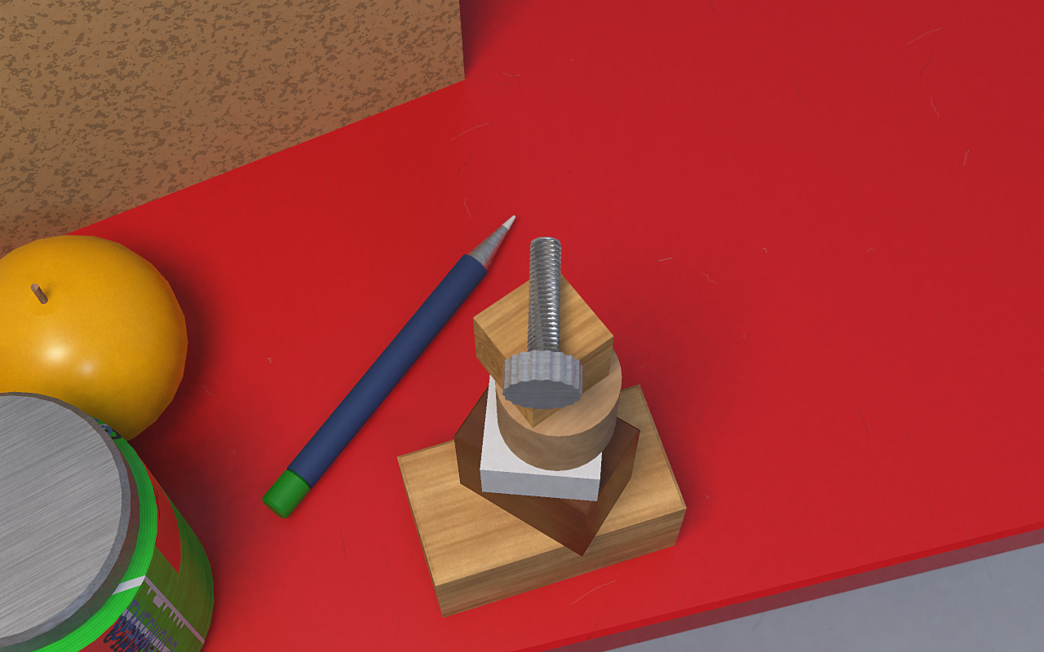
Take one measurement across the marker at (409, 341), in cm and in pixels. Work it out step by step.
Real size: about 14.6 cm
Edge pixels: (272, 511), (513, 215)
Size in the image = sqrt((513 - 272)^2 + (511 - 215)^2) = 382 px
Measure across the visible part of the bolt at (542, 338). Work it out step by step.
Real size: about 4.3 cm
Edge pixels: (542, 237), (542, 407)
Size in the image = 407 - 237 = 170 px
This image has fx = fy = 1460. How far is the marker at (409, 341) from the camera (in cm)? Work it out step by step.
Distance = focal length * real size / size in the image = 1460 * 14.6 / 382 = 55.8 cm
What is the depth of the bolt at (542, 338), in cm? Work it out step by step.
Distance = focal length * real size / size in the image = 1460 * 4.3 / 170 = 36.9 cm
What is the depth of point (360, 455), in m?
0.529
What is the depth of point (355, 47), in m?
0.546
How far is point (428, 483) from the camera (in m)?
0.477
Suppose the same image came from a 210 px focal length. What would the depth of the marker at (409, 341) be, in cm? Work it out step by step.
Distance = focal length * real size / size in the image = 210 * 14.6 / 382 = 8.0 cm
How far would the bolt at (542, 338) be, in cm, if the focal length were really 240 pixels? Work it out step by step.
Distance = focal length * real size / size in the image = 240 * 4.3 / 170 = 6.1 cm
